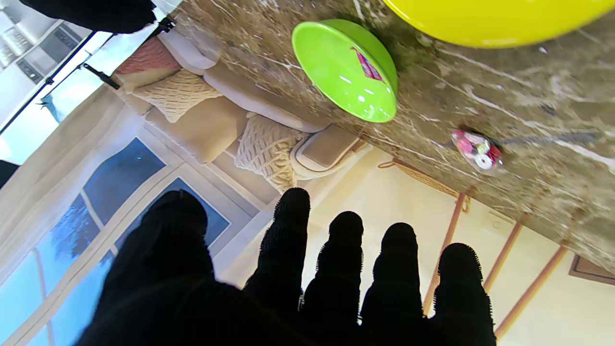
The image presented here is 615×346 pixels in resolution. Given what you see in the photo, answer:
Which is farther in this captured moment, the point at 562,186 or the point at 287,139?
the point at 287,139

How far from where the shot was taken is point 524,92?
0.220 m

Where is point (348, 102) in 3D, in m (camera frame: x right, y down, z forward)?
(0.051, -0.101, 0.355)

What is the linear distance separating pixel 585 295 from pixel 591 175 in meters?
0.303

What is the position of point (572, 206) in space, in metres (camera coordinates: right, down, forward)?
(0.314, 0.035, 0.310)

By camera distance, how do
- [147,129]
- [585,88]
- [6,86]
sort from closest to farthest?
[585,88] < [147,129] < [6,86]

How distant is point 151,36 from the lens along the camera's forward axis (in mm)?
865

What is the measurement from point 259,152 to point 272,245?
0.553 meters

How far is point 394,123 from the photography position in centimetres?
42.3

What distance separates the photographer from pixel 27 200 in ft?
2.455

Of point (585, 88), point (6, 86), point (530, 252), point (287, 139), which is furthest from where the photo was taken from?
point (6, 86)

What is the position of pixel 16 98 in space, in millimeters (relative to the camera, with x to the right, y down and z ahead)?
(-1645, -442, 1433)

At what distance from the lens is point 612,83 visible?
0.171 m

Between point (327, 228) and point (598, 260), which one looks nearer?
point (598, 260)

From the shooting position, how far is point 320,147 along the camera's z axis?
610mm

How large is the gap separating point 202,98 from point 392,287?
2.696ft

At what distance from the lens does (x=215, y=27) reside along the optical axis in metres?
0.562

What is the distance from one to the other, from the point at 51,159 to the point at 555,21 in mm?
1121

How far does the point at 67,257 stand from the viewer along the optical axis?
2.073ft

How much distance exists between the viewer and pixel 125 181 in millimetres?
698

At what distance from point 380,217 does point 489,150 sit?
27.6 centimetres

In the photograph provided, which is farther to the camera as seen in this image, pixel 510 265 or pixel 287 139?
pixel 287 139

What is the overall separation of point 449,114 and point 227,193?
475 millimetres
